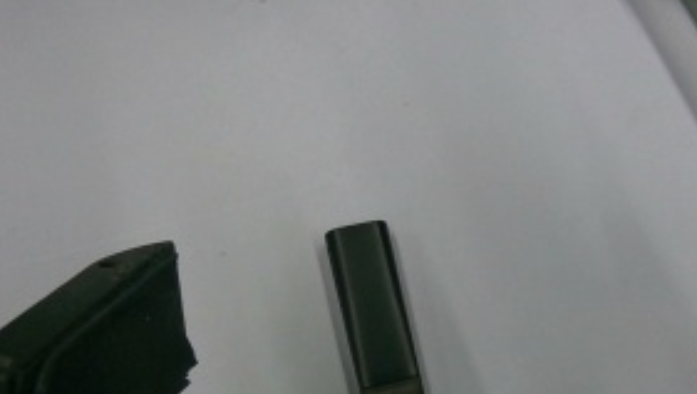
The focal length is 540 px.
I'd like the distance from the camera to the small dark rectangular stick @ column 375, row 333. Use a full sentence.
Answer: The z-distance from the camera to the small dark rectangular stick @ column 375, row 333 is 146 mm.
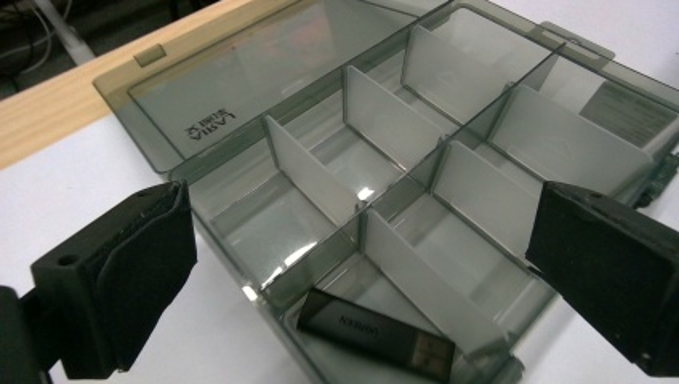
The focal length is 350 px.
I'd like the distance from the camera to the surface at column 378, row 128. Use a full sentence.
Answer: The z-distance from the camera to the surface at column 378, row 128 is 181 mm.
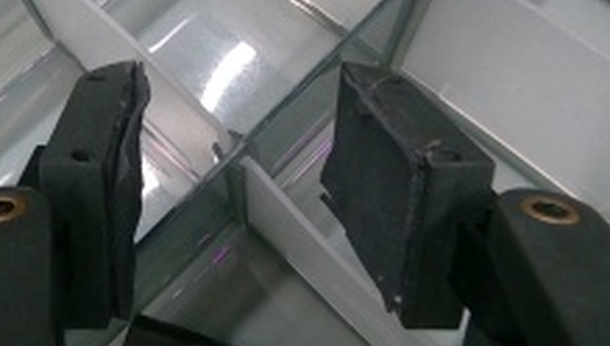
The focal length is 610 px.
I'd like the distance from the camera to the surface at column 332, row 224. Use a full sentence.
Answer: The z-distance from the camera to the surface at column 332, row 224 is 131 mm.
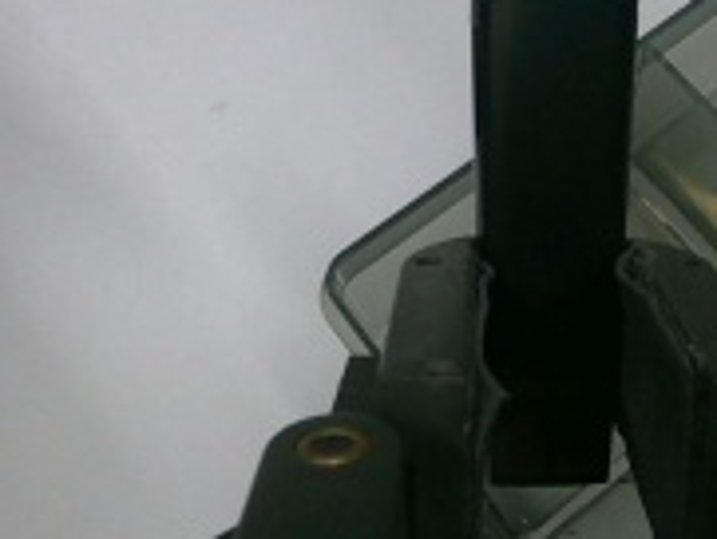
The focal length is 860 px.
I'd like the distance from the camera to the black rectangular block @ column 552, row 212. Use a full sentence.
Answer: The z-distance from the camera to the black rectangular block @ column 552, row 212 is 89 mm.
